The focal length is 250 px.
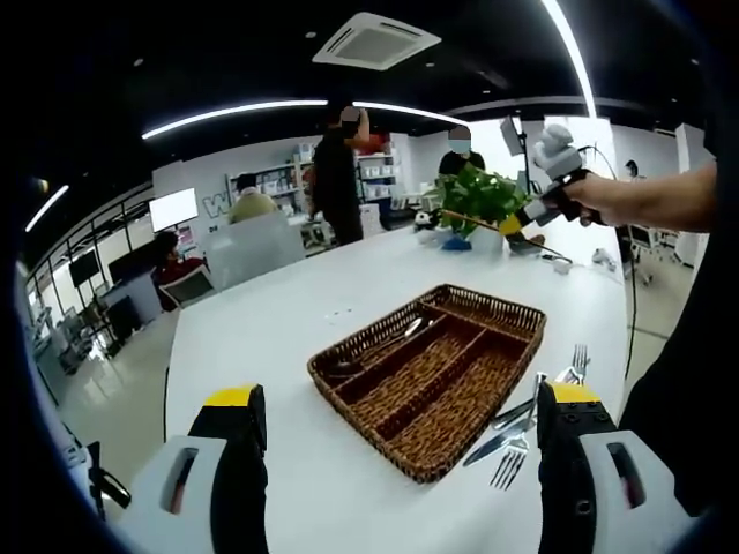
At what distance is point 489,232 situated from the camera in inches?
32.44

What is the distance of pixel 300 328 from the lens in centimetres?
53.8

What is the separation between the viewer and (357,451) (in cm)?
24.9

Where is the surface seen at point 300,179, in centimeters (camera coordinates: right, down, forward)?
(-198.9, -229.5, 472.5)

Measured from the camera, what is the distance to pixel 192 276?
4.386ft

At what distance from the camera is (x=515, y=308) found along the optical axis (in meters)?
0.425

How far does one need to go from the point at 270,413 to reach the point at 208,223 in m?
5.191

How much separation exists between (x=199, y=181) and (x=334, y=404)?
5.494 meters

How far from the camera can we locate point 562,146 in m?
0.221

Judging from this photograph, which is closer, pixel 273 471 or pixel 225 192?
pixel 273 471

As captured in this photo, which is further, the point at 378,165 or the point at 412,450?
the point at 378,165

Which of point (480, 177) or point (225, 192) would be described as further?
point (225, 192)

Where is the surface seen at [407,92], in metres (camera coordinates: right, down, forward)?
(0.305, -3.826, 3.765)

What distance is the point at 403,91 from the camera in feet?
12.160

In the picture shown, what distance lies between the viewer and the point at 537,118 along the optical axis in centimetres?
363.0

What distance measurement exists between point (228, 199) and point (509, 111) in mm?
6399

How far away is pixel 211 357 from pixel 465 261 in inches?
31.84

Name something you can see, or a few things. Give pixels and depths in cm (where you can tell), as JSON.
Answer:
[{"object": "wide white tabletop", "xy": [346, 289], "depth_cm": 71.9}, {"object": "air vent", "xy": [375, 40]}]
